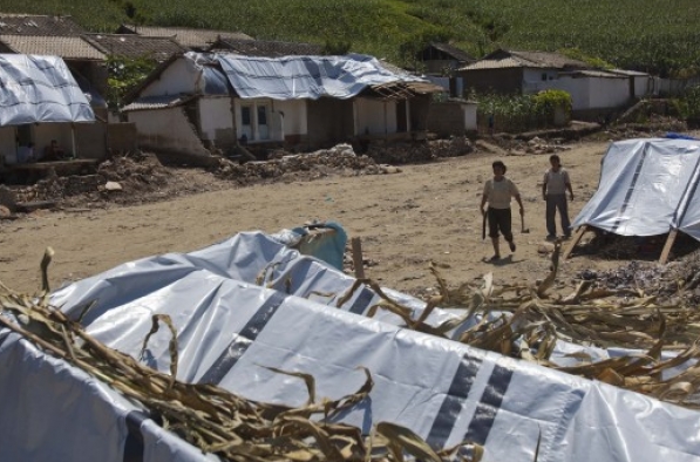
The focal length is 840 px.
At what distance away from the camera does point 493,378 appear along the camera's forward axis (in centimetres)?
307

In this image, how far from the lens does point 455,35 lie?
58054mm

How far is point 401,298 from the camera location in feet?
15.0

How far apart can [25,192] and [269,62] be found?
9.22 m

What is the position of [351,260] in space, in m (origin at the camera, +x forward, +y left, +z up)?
(11.06, -0.02, -0.39)

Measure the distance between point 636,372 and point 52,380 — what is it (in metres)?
2.35

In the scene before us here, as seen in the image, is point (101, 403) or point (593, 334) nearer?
point (101, 403)

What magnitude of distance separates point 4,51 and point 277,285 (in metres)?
26.6

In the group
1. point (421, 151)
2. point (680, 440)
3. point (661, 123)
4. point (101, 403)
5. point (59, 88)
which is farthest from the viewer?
point (661, 123)

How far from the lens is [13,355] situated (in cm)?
369

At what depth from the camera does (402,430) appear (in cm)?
256

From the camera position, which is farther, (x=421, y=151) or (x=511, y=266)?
(x=421, y=151)

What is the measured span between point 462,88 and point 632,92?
8.22 m

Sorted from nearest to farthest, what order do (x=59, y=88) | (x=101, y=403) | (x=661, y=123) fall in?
(x=101, y=403)
(x=59, y=88)
(x=661, y=123)

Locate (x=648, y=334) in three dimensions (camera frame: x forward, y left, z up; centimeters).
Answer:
(386, -138, -48)

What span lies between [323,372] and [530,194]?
13977 millimetres

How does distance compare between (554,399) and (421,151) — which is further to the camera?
(421,151)

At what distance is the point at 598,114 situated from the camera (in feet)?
114

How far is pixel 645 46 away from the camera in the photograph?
4924 cm

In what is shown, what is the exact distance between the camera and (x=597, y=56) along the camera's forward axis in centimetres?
4775

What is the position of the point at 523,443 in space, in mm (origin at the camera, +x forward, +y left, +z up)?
(2870, -592, -725)

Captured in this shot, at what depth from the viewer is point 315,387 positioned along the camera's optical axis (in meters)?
3.38
